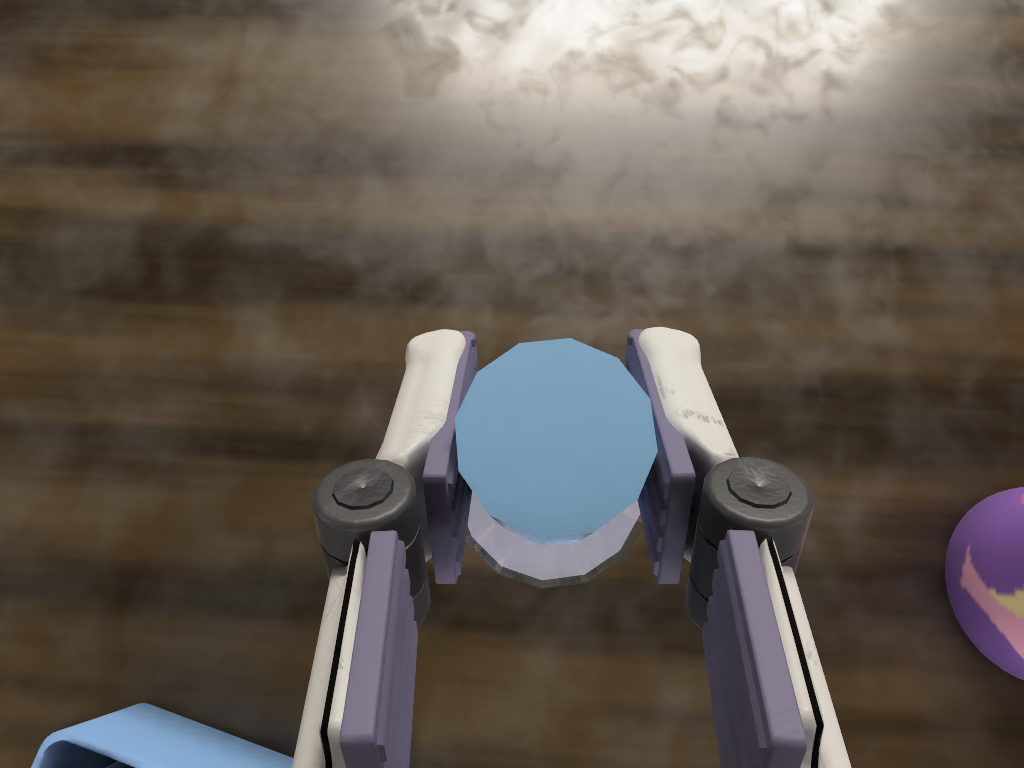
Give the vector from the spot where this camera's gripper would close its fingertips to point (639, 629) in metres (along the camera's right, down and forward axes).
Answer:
(0.059, 0.120, 0.238)

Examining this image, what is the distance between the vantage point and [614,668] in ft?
1.212

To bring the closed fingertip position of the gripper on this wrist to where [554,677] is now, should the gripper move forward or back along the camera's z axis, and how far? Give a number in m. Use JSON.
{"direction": "forward", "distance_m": 0.233}

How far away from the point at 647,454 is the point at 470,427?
1.06 inches

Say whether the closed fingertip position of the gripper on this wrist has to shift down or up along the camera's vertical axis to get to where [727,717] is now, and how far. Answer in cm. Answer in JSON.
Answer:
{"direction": "down", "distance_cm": 3.4}

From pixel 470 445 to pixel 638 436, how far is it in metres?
0.025

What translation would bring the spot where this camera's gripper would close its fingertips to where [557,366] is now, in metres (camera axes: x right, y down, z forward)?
(-0.001, -0.010, -0.025)

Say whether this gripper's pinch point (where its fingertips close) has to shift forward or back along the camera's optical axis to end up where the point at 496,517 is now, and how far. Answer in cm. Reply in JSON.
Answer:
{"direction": "back", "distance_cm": 3.0}

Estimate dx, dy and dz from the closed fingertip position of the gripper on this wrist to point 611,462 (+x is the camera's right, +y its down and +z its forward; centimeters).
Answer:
(0.7, 0.4, -2.9)

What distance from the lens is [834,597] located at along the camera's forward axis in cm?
37.4

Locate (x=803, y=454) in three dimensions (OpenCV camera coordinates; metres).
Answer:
(0.160, 0.039, 0.393)

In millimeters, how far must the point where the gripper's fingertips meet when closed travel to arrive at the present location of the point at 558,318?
286

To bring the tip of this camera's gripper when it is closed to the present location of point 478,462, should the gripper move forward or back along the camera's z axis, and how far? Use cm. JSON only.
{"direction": "back", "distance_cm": 2.8}

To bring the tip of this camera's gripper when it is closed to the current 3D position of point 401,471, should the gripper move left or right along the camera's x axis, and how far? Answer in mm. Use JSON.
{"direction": "left", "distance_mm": 24}

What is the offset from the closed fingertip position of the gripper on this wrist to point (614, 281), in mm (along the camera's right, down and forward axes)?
(53, -68, 286)

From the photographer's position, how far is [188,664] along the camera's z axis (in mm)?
377

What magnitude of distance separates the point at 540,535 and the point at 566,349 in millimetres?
29

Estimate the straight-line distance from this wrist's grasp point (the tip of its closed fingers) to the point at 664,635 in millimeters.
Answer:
276

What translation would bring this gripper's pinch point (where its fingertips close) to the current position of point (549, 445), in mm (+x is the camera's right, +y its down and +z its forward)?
(-2, 2, -28)

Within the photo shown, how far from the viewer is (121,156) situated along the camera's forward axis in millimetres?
455
